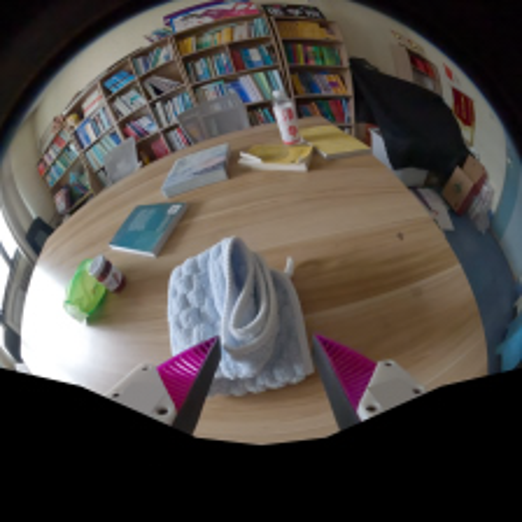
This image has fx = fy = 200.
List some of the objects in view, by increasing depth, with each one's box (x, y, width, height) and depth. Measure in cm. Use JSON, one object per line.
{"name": "white plastic bottle", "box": [273, 91, 30, 53], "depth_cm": 48.2}
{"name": "teal book", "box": [110, 203, 76, 53], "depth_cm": 48.3}
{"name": "yellow book", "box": [238, 144, 74, 28], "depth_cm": 56.0}
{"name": "thick gray book", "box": [161, 144, 70, 54], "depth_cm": 56.2}
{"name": "yellow book", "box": [301, 126, 70, 32], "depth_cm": 57.1}
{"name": "gray plastic chair", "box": [177, 91, 72, 51], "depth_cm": 112.8}
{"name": "cardboard box", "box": [371, 128, 58, 58], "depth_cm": 126.8}
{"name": "gray plastic chair", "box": [105, 137, 35, 47], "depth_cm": 148.7}

